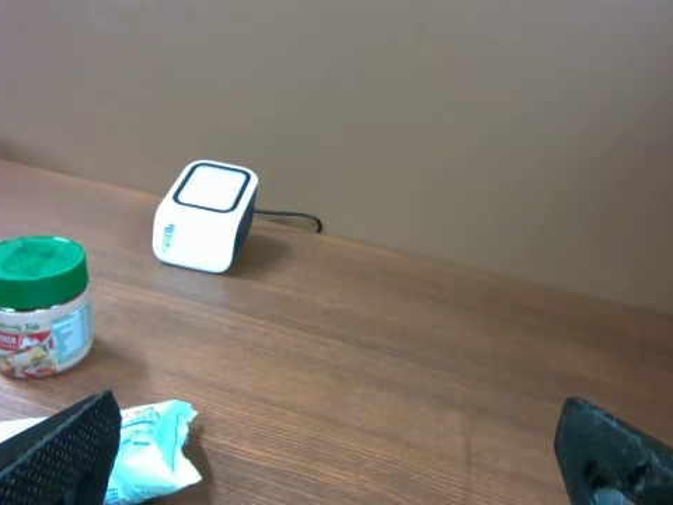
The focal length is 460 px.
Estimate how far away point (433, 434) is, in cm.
34.3
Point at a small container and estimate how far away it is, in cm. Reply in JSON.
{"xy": [31, 278], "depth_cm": 29.2}
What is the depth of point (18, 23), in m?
0.60
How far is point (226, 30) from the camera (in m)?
0.56
